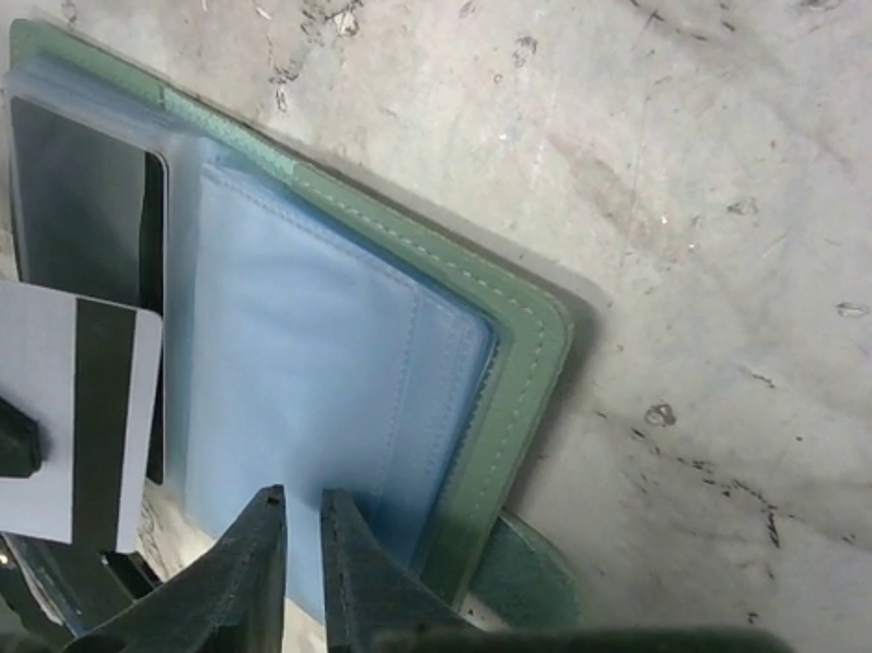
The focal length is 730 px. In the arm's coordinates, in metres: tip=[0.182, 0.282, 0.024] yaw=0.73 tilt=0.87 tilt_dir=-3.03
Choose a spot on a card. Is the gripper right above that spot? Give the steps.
Card: pixel (69, 358)
Where the gripper would land: (344, 483)
Gap right in the image ~ -0.056 m
Gap up in the image ~ 0.023 m
Image right, in the arm's axes = (cos(yaw), sin(yaw)) = (cos(0.73), sin(0.73)) = (0.745, 0.667)
Image up, in the arm's axes = (-sin(yaw), cos(yaw)) = (-0.667, 0.745)
Move = gap right * image right + gap up * image up = -0.056 * (0.745, 0.667) + 0.023 * (-0.667, 0.745) = (-0.057, -0.020) m
Target = tip + move = (0.182, 0.282) + (-0.057, -0.020) = (0.125, 0.262) m
Length of the move = sqrt((-0.057)**2 + (-0.020)**2) = 0.060 m
Lined up (within 0.02 m)? 0.060 >= 0.02, so no
